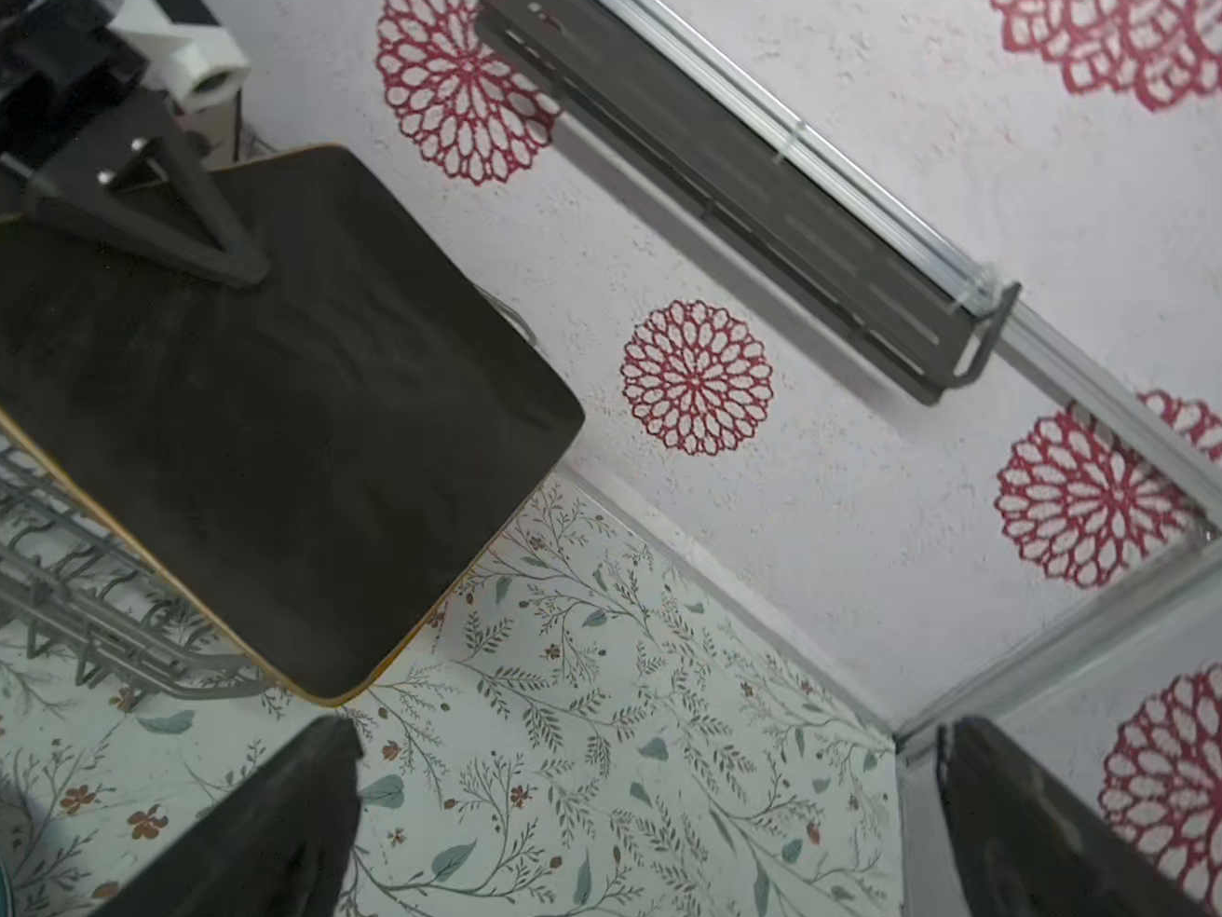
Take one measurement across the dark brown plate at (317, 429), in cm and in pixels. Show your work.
Physical size ≈ 20.1 cm
Edge pixels: (90, 509), (391, 197)
Size in pixels = √((391 - 90)² + (509 - 197)²) = 434 px
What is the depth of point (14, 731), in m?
0.34
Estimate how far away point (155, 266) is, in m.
0.25
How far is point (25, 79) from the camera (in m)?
0.20
